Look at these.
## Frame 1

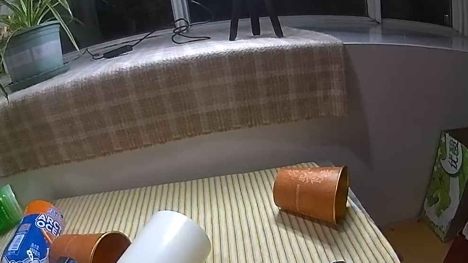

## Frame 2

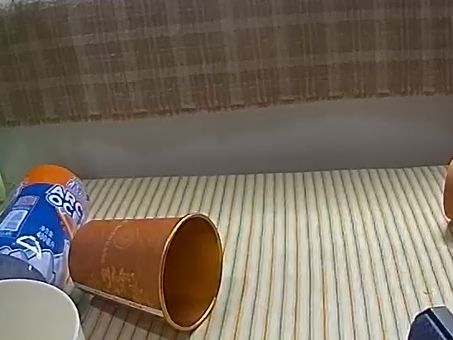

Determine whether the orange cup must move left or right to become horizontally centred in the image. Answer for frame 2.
right
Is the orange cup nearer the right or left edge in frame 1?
right
